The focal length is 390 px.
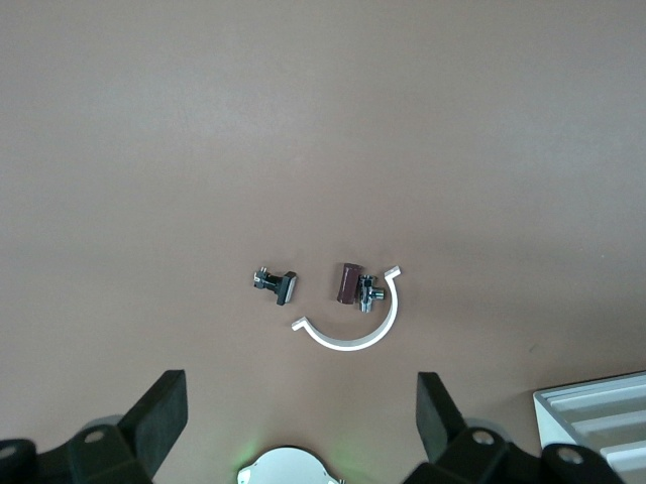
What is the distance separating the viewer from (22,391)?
707 mm

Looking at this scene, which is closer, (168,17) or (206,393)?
(168,17)

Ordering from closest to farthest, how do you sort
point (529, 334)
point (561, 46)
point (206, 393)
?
point (561, 46), point (529, 334), point (206, 393)

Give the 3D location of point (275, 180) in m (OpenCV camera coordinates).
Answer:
(-0.080, -0.103, 0.614)

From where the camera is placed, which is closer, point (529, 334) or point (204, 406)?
point (529, 334)

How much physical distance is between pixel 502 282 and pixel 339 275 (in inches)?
10.39

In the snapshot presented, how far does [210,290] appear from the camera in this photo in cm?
65.4

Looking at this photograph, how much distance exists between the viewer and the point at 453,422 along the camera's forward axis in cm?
11.6

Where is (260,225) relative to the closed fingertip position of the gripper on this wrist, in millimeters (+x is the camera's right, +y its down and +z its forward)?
(-94, -96, 465)

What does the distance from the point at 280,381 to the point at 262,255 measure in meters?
0.227

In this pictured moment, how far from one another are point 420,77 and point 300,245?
1.027ft

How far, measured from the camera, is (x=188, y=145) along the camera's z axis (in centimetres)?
60.8

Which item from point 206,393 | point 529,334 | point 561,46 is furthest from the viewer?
point 206,393

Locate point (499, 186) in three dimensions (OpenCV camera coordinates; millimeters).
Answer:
(267, -93, 602)

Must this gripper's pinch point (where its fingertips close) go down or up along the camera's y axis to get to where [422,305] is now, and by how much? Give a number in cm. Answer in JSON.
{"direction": "down", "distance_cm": 3.5}

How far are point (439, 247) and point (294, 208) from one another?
0.787 feet

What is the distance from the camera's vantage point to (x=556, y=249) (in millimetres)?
618

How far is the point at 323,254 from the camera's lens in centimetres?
63.4

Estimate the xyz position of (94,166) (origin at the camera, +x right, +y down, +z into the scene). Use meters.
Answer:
(-0.370, -0.127, 0.620)

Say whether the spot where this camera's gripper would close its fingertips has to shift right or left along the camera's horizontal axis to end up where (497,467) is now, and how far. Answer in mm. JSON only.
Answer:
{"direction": "right", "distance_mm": 53}

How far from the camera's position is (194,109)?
1.957 feet

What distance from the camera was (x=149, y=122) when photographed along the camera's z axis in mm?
603

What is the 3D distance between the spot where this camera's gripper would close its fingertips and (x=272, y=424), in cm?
60.1

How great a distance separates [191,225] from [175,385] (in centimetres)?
52.6

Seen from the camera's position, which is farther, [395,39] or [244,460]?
[244,460]

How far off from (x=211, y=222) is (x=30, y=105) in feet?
1.085

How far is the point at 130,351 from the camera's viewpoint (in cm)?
68.2
